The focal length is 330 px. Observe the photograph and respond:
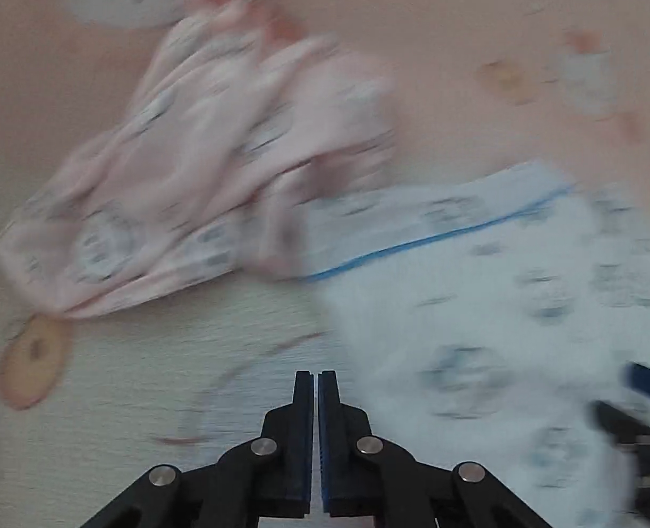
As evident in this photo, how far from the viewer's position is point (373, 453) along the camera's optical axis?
69 mm

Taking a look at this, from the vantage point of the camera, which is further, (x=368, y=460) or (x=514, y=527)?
(x=368, y=460)

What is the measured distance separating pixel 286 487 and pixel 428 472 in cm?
3.5

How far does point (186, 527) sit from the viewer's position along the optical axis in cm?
5.1

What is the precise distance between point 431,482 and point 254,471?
42 mm

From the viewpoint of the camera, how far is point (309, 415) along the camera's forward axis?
0.288 feet

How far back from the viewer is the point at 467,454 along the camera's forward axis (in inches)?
4.34

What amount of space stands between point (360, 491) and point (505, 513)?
3.5cm

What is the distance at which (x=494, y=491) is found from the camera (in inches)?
2.10

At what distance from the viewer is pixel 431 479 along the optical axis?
6.3cm

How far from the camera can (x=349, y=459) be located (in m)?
0.07

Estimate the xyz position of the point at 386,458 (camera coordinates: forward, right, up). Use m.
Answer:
(0.067, 0.015, -0.046)

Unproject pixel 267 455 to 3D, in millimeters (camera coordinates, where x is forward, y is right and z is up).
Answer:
(68, -14, -46)

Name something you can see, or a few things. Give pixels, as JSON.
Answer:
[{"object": "bare mat", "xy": [118, 422]}]

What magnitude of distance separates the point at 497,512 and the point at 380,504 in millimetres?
27

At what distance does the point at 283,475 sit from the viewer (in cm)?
6.5
